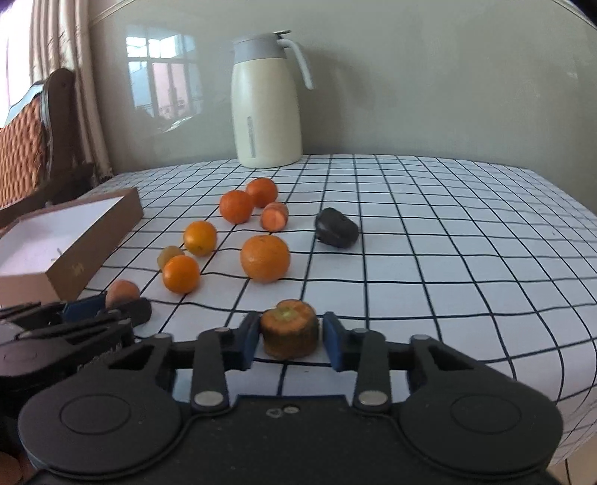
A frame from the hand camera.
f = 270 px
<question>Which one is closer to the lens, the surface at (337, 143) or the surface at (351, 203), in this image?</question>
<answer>surface at (351, 203)</answer>
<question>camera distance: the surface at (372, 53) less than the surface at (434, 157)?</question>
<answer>Yes</answer>
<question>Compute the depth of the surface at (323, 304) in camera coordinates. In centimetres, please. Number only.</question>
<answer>19.7</answer>
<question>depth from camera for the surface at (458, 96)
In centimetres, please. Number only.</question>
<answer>47.8</answer>
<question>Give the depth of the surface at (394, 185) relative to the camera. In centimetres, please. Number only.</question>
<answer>39.5</answer>
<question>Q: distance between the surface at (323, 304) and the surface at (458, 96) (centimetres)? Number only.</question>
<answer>60.0</answer>
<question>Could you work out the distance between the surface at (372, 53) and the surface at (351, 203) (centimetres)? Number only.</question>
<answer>40.4</answer>
